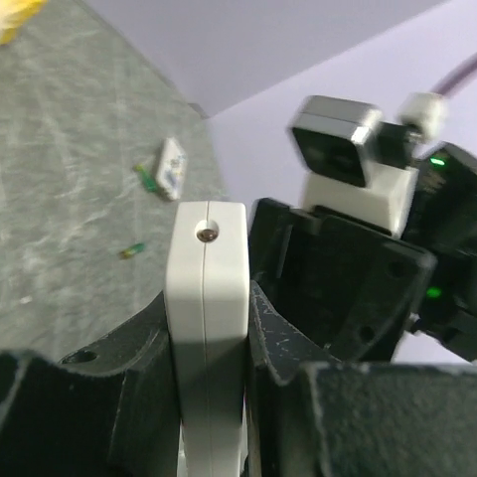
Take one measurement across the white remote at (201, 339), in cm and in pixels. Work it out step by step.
Real span ~ 1.8 cm
Opposite edges: (172, 339), (245, 339)
Span in pixels = 245 - 172 = 73 px
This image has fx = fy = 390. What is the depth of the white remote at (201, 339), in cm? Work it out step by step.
Depth = focal length * real span / span in pixels = 390 * 1.8 / 73 = 9.6 cm
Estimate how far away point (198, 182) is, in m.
0.768
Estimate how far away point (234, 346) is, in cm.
9.5
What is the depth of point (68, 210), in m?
0.397
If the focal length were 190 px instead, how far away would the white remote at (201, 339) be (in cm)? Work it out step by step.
Depth = focal length * real span / span in pixels = 190 * 1.8 / 73 = 4.7 cm
